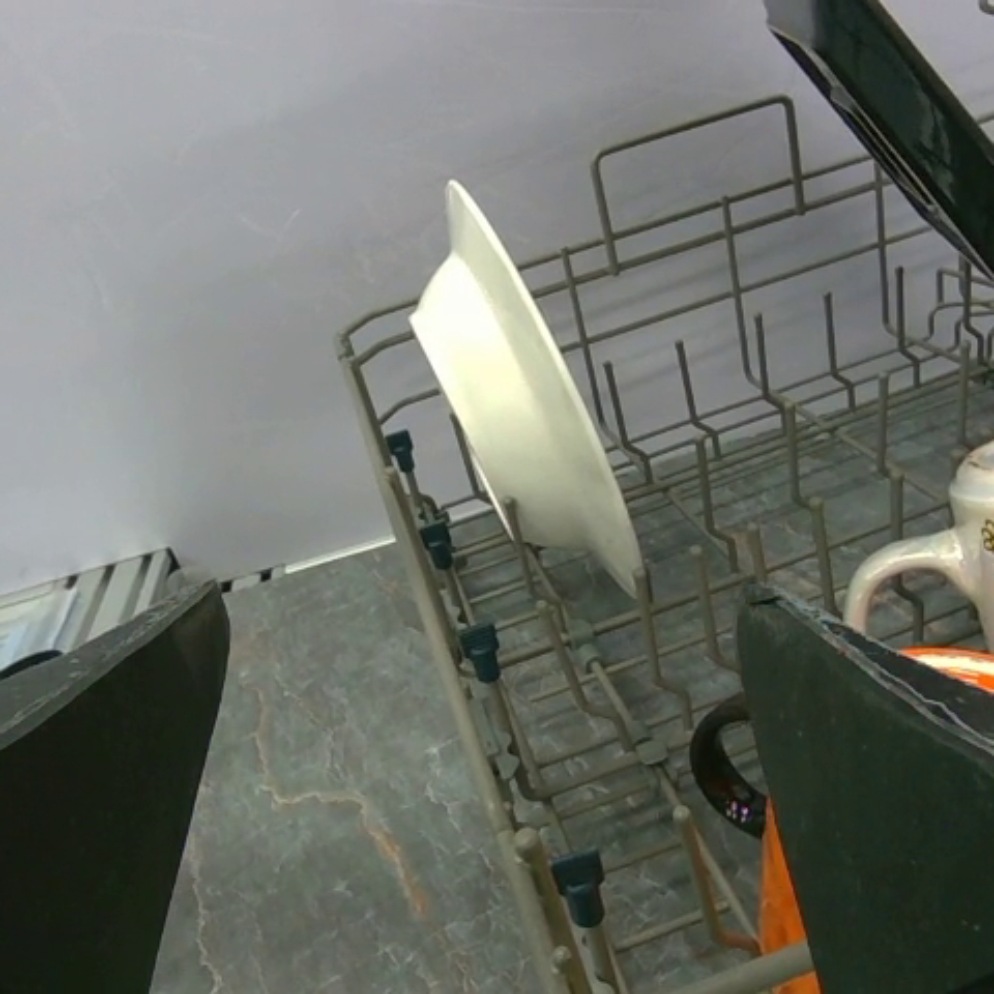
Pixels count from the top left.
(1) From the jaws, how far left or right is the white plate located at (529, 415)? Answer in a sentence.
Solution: The TCP must translate sideways to align with the white plate located at (529, 415), by 1.7cm to the right.
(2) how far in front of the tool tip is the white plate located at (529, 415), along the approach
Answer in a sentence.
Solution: Ignoring sideways offset, the white plate located at (529, 415) is ahead of the fingertips along the approach axis by 16.2cm.
